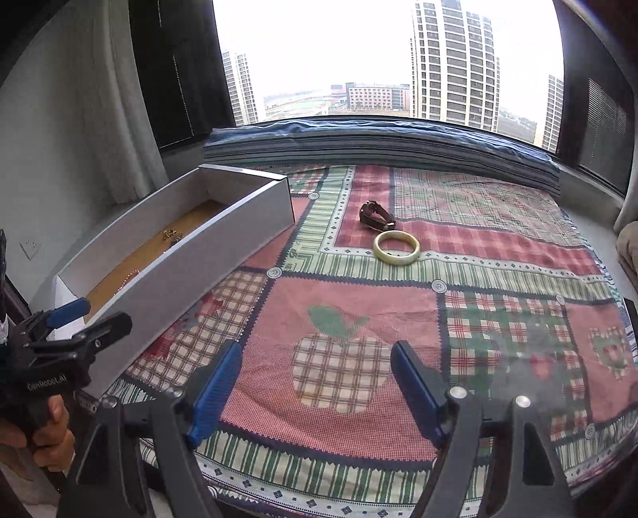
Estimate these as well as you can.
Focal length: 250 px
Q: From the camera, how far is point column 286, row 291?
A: about 13.6 inches
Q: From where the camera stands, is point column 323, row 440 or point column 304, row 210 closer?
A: point column 323, row 440
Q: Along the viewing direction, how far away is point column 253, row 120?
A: about 29.5 inches
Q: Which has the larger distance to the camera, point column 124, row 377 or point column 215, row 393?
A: point column 124, row 377
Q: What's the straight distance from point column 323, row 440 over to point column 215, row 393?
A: about 6.8 inches
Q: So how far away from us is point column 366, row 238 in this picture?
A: about 16.1 inches
